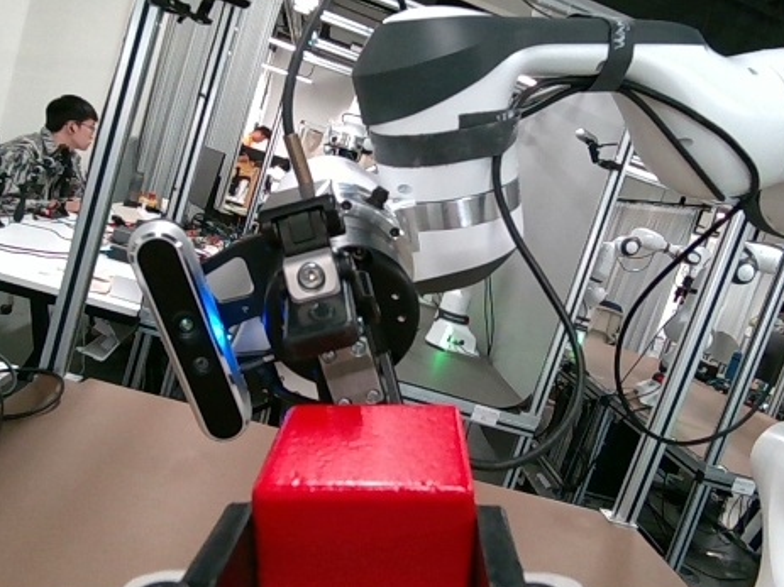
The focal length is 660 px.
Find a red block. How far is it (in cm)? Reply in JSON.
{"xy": [363, 491], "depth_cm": 14.1}
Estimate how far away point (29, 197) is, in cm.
245.9
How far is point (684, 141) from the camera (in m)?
0.484
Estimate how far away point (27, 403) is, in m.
1.041
